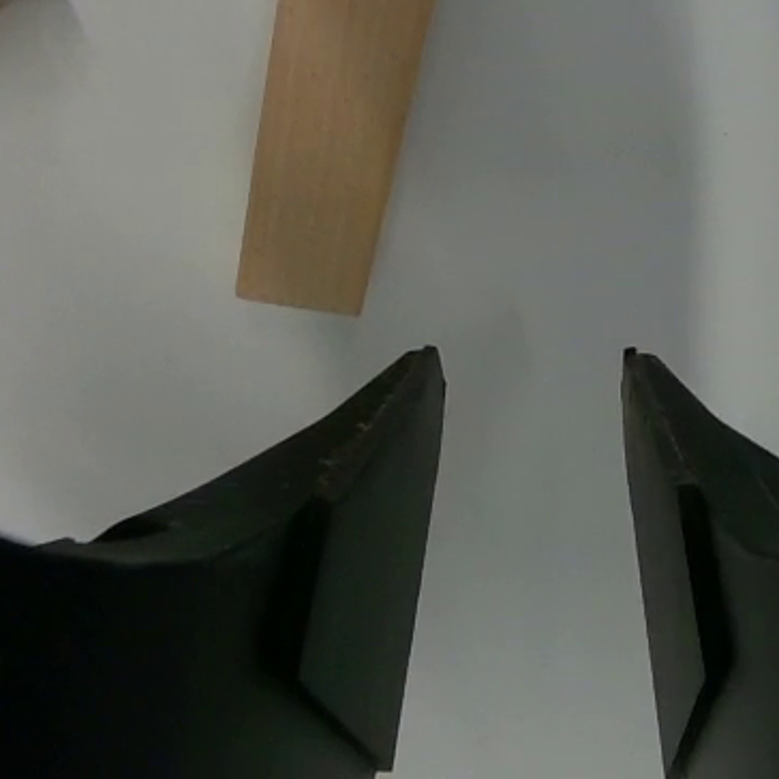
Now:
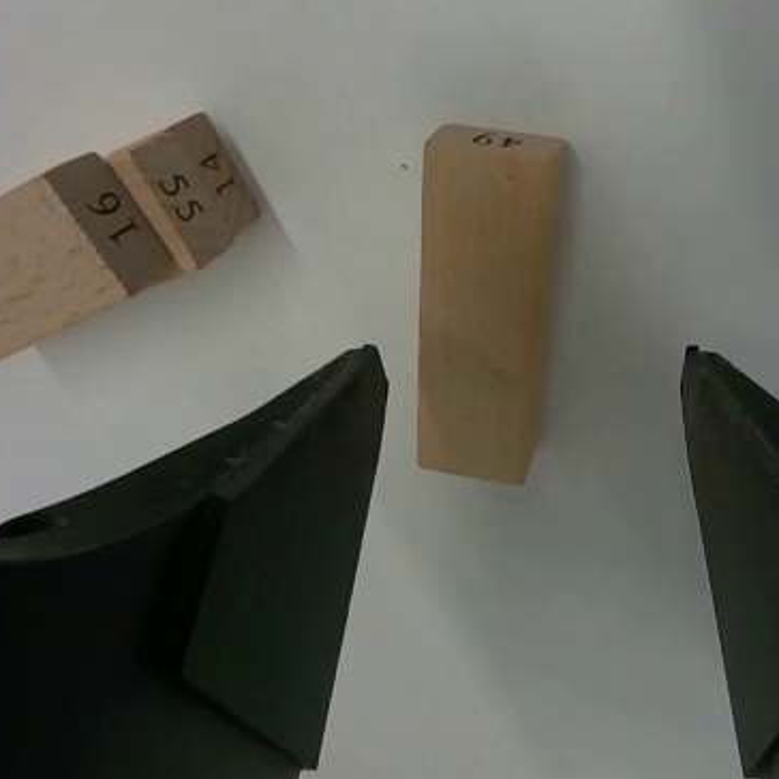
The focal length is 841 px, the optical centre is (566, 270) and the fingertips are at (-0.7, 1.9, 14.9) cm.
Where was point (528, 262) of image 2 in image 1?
[399, 59]
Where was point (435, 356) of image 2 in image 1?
[276, 165]
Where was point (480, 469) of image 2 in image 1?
[312, 299]
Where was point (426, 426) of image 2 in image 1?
[254, 247]
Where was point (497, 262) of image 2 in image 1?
[364, 55]
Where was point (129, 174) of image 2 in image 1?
out of view
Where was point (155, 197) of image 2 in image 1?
out of view
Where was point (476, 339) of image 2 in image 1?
[328, 147]
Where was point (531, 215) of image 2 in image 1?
[410, 4]
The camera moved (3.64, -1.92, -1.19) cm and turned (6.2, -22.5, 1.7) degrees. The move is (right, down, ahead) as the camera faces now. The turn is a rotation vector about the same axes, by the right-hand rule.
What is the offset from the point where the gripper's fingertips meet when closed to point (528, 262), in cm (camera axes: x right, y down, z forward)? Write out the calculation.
In image 1: (399, 59)
Lens distortion: small
With the camera's turn undone = (399, 59) rotated by (-6.2, 22.5, -1.7) degrees = (729, 155)
Disparity in x = 729 - 528 = 201 px
Pixels from centre = 729 - 566 = 163 px
Depth = (focal length * move right - pixels from centre * move ahead) / disparity = (841 * 3.64 - 163 * (-1.19)) / 201 = (3061.24 - (-193.97)) / 201 = 3255.21 / 201 = 16.2 cm
Right of the camera = (x - centre x) * depth / focal length = (528 - 566) * 16.2 / 841 = -0.7 cm
Down from the camera = (y - centre y) * depth / focal length = (262 - 270) * 16.2 / 841 = -0.2 cm
Offset = (right, down, depth) - fingertips = (-0.7, -0.2, 16.2) - (-0.7, 1.9, 14.9) = (0.0, -2.1, 1.3) cm
Would closing now pinch that exact spot? no
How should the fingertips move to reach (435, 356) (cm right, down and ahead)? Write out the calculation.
In image 1: (276, 165)
Lens distortion: small
With the camera's turn undone = (276, 165) rotated by (-6.2, 22.5, -1.7) degrees = (617, 264)
Disparity in x = 617 - 435 = 182 px
Pixels from centre = 617 - 566 = 51 px
Depth = (focal length * move right - pixels from centre * move ahead) / disparity = (841 * 3.64 - 51 * (-1.19)) / 182 = (3061.24 - (-60.69)) / 182 = 3121.93 / 182 = 17.2 cm
Right of the camera = (x - centre x) * depth / focal length = (435 - 566) * 17.2 / 841 = -2.7 cm
Down from the camera = (y - centre y) * depth / focal length = (356 - 270) * 17.2 / 841 = 1.8 cm
Offset = (right, down, depth) - fingertips = (-2.7, 1.8, 17.2) - (-0.7, 1.9, 14.9) = (-2.0, -0.1, 2.3) cm
Would closing now pinch that exact spot? no
